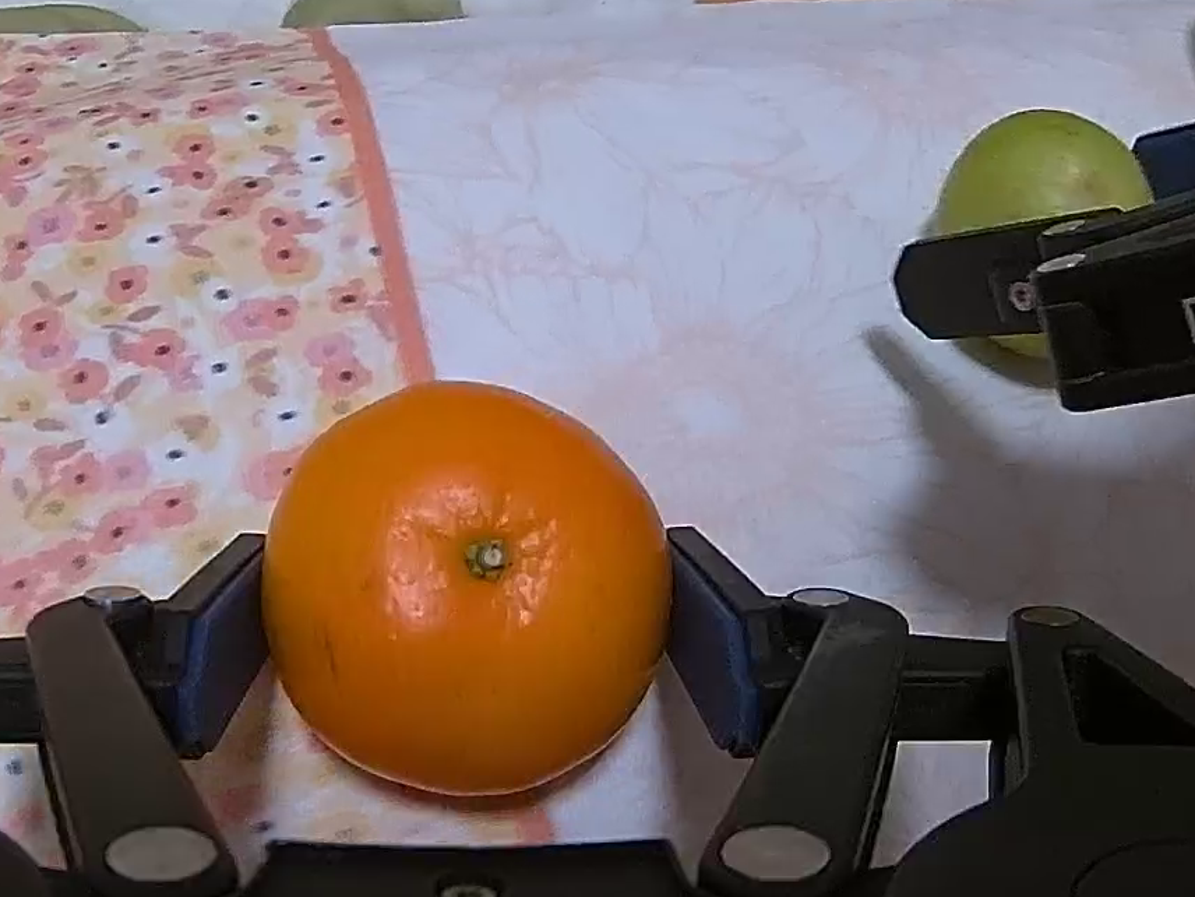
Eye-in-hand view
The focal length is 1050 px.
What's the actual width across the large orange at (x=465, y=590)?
5.4cm.
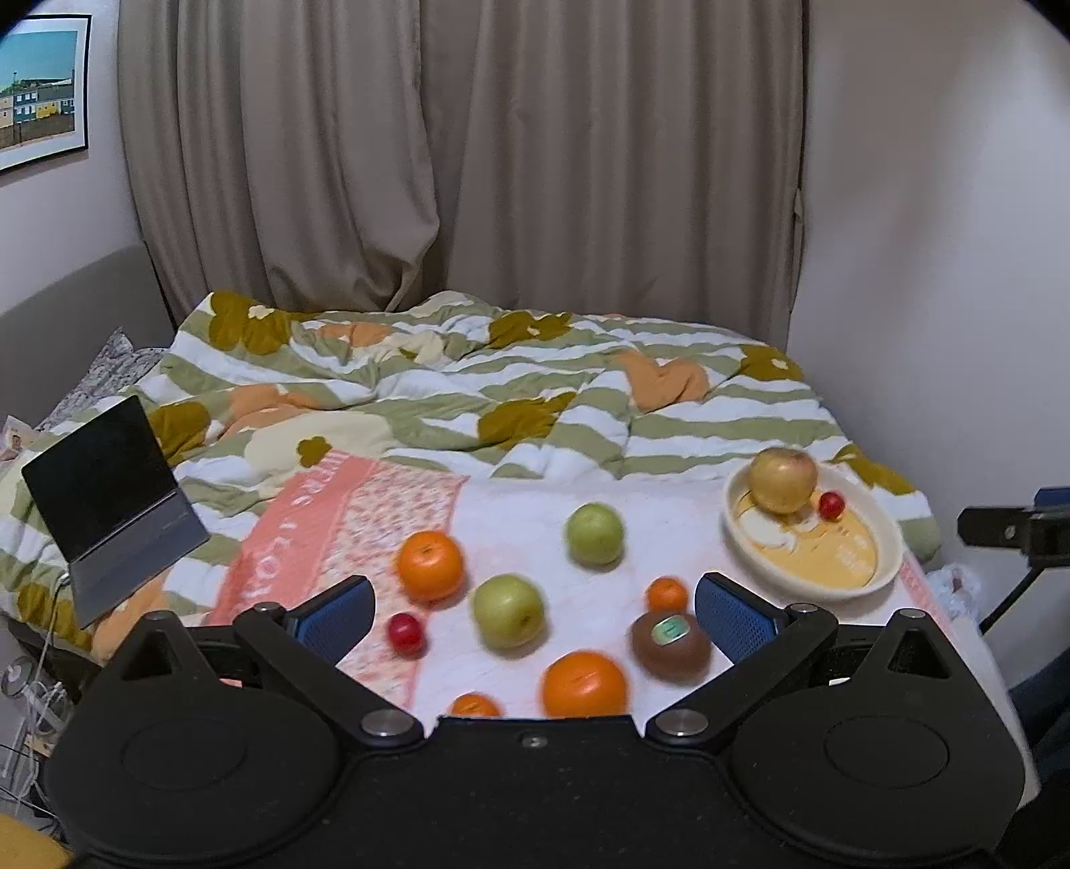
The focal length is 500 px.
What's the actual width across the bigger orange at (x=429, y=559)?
5.3cm.
